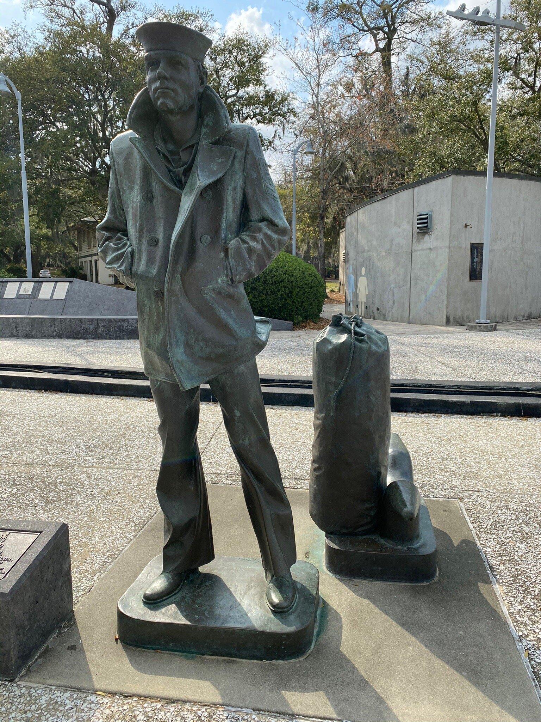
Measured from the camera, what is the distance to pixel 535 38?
20000 millimetres

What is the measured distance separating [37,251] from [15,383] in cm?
2611

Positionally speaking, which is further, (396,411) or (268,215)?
(396,411)

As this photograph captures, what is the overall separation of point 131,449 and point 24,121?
23.3 m

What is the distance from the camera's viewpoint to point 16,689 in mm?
1892

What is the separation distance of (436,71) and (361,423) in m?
23.1

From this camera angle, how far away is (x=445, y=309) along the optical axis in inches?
551

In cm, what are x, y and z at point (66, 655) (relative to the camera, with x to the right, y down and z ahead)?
(-79, 113, 206)

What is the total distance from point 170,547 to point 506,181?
1466 cm

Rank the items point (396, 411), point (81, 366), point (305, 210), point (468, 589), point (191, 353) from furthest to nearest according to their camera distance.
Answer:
point (305, 210)
point (81, 366)
point (396, 411)
point (468, 589)
point (191, 353)

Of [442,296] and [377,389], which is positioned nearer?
[377,389]

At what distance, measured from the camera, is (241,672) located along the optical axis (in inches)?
77.8

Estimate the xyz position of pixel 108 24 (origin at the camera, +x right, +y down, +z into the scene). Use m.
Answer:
(-7.77, -16.09, 25.62)

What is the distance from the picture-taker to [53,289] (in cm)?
1372

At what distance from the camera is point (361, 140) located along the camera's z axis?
22.9m

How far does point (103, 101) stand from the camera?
23.1 meters

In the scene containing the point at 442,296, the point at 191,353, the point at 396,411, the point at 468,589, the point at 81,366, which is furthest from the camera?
the point at 442,296

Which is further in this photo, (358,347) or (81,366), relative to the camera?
(81,366)

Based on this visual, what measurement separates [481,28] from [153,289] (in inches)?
935

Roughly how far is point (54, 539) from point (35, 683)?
1.70 ft

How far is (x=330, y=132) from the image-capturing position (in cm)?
2256

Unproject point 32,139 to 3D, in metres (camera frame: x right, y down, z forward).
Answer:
(-10.20, -9.46, 22.91)

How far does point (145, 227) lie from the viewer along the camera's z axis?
1.97 meters
